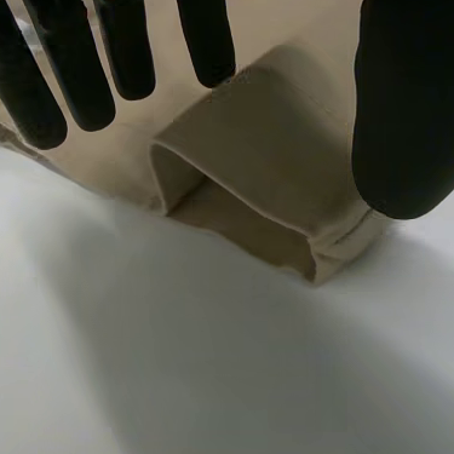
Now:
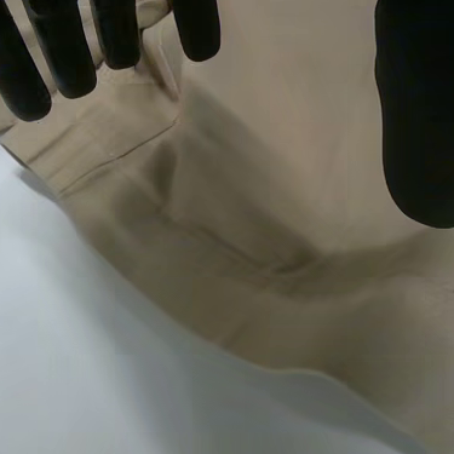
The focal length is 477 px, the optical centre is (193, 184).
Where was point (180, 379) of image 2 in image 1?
out of view
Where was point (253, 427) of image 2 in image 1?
out of view
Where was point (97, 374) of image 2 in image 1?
out of view
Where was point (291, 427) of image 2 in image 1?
out of view
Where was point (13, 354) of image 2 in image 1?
[103, 445]
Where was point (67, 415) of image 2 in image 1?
out of view
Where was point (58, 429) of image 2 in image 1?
out of view
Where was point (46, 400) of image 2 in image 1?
out of view
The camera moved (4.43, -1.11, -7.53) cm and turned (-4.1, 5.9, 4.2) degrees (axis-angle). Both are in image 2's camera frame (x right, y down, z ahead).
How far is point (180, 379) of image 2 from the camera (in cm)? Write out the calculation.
Same point in image 1: out of view, so can't triangulate
Depth ≈ 16.4 cm
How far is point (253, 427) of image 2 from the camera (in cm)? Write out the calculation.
Same point in image 1: out of view, so can't triangulate
Depth ≈ 14.6 cm
